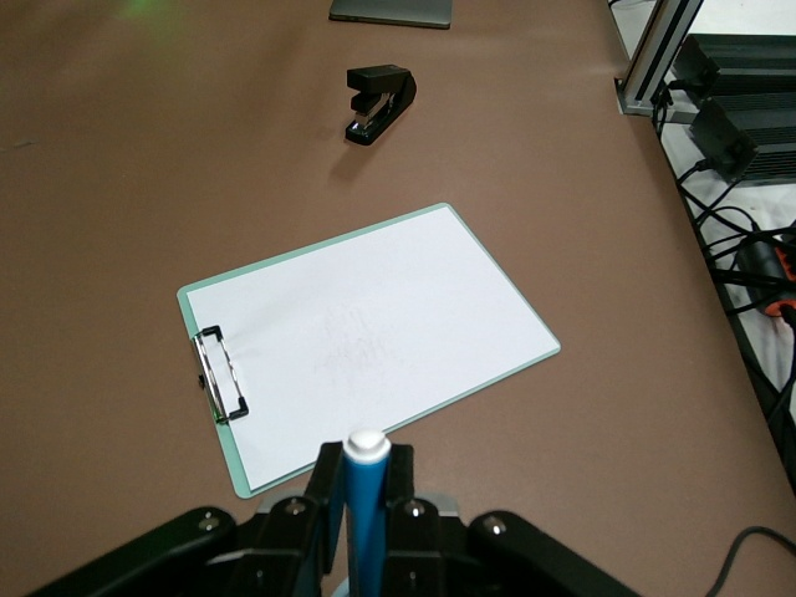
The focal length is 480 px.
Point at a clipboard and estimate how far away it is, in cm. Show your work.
Location: (371, 326)
Edges: (208, 396), (495, 262)
Apparent span = √((495 - 208)² + (396 - 262)²) = 317 px
Actual span ≈ 30.8 cm
Depth = focal length × actual span / apparent span = 480 × 30.8 / 317 = 46.6 cm
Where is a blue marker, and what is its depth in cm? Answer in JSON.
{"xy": [366, 450], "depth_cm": 15.3}
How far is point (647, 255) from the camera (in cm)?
53.4
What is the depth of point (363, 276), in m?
0.491
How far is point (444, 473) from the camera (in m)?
0.380
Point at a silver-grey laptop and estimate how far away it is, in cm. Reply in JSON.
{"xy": [435, 19], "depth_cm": 83.0}
